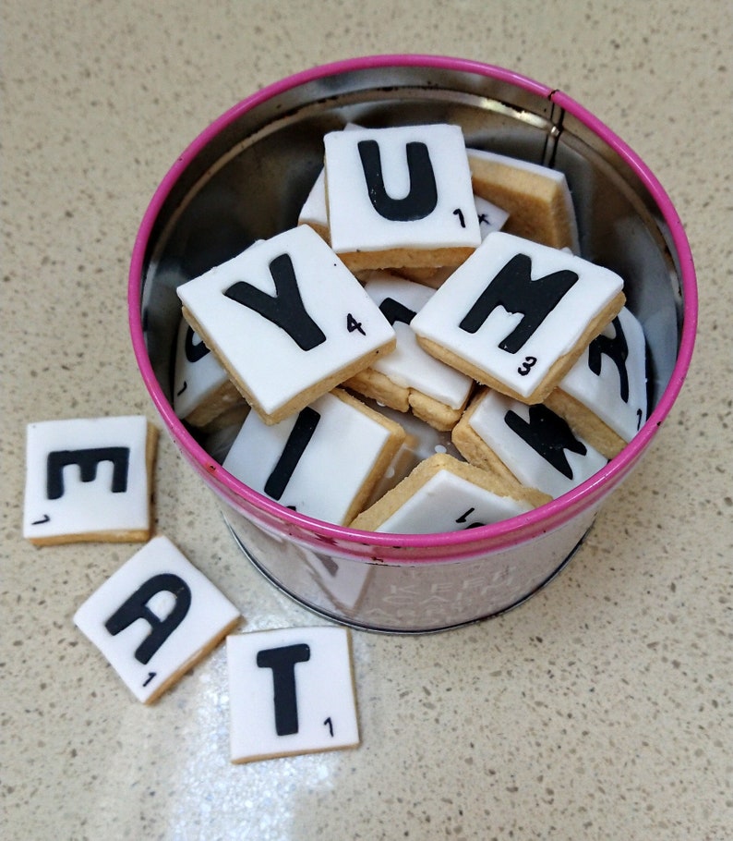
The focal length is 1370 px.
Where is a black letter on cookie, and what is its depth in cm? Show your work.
Position in the image: (519, 299)
Opposite edges: (462, 329), (574, 272)
Apparent size = √((574 − 462)² + (329 − 272)²) = 126 px
Actual size ≈ 4.0 cm
Distance = focal length × actual size / apparent size = 1370 × 4.0 / 126 = 43.5 cm
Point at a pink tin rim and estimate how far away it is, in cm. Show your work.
Position in the image: (441, 539)
Opposite edges: (132, 257), (677, 391)
Apparent size = √((677 − 132)² + (391 − 257)²) = 561 px
Actual size ≈ 16.4 cm
Distance = focal length × actual size / apparent size = 1370 × 16.4 / 561 = 40.0 cm
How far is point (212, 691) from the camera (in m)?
0.476
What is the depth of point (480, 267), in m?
0.435
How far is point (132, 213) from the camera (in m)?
0.559
